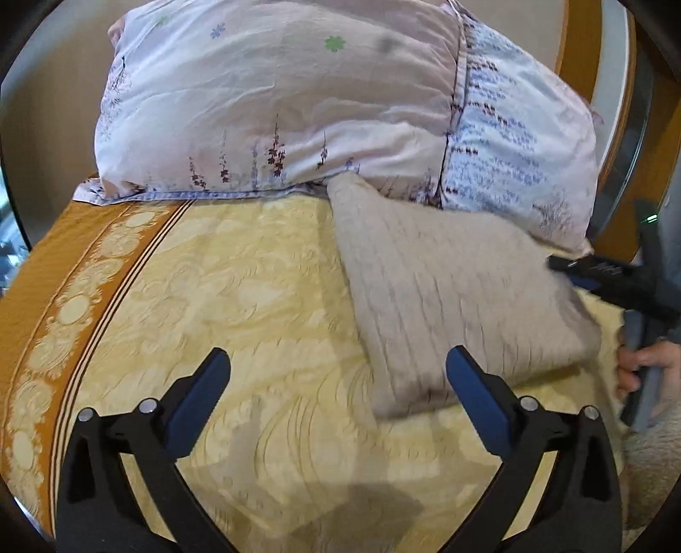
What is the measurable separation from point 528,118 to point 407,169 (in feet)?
0.803

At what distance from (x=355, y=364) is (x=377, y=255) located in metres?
0.076

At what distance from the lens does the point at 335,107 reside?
256 millimetres

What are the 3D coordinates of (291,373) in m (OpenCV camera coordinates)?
(-0.031, 0.061, 0.159)

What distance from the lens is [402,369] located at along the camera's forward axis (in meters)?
0.127

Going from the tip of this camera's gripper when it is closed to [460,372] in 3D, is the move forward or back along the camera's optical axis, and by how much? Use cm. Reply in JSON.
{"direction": "back", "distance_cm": 3.4}

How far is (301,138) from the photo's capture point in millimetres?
271

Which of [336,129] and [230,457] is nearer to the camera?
[230,457]

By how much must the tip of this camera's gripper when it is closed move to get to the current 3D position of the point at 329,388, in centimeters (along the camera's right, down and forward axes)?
(-0.6, 3.5, 2.6)

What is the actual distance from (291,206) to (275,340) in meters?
0.181

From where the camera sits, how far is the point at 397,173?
30.4 centimetres

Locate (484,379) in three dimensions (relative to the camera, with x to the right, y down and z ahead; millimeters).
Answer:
(53, 37, 80)

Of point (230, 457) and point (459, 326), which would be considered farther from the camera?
point (459, 326)

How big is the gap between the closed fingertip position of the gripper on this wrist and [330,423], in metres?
0.052

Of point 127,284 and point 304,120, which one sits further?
point 304,120

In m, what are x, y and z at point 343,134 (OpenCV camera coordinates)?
(0.005, -0.172, 0.278)

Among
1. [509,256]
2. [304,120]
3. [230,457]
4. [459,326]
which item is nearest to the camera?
[230,457]

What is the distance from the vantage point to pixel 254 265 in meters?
0.226

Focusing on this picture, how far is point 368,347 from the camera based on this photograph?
0.149 meters

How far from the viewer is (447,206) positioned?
0.340m

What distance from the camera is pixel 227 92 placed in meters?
0.208

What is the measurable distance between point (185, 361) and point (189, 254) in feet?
0.388

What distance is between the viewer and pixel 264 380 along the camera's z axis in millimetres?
152

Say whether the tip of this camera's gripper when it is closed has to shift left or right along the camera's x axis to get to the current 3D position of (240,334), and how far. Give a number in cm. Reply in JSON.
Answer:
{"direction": "left", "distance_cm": 7.0}

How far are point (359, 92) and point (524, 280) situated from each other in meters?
0.269

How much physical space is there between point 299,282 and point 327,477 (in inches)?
5.99

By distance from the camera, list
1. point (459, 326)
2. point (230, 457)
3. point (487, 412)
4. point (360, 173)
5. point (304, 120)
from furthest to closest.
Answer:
point (360, 173)
point (304, 120)
point (459, 326)
point (230, 457)
point (487, 412)
